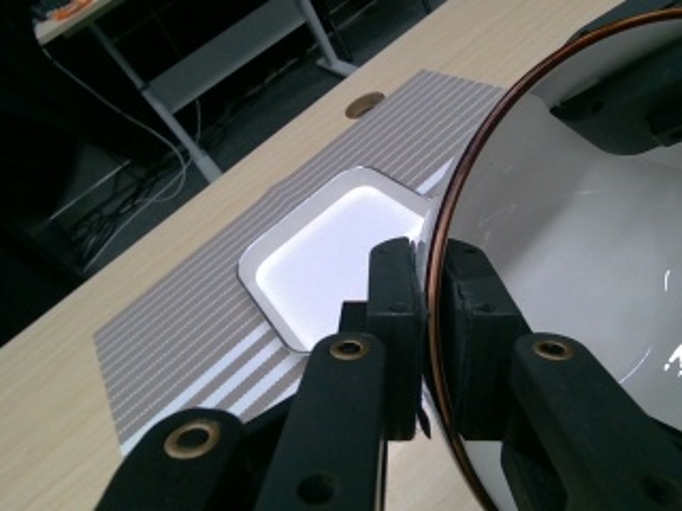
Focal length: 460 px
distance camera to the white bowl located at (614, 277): 0.14 m
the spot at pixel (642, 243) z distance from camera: 0.14 m
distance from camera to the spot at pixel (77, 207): 2.20 m
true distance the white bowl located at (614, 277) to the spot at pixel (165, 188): 2.15 m
